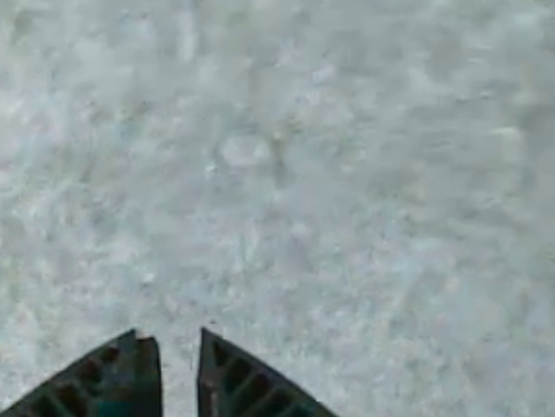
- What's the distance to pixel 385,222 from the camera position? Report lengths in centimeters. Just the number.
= 22.4
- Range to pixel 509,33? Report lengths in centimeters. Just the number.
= 21.7
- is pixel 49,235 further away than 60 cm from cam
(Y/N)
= N
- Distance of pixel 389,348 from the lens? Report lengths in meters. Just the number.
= 0.227
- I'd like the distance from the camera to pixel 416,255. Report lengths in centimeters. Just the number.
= 22.3
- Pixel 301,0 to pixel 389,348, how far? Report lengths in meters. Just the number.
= 0.090
